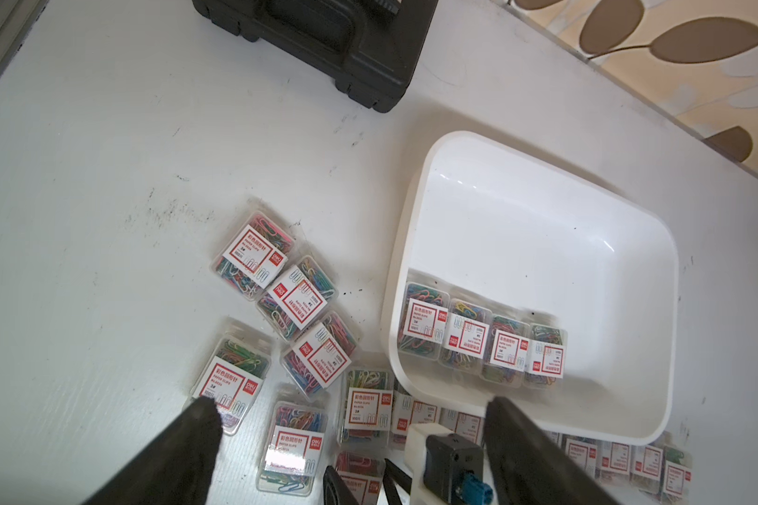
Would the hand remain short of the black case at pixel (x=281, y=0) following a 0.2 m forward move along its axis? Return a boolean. True
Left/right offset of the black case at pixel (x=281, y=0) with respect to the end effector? Left 0.072 m
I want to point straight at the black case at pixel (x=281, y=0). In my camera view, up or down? Up
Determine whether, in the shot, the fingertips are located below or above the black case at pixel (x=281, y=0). Below
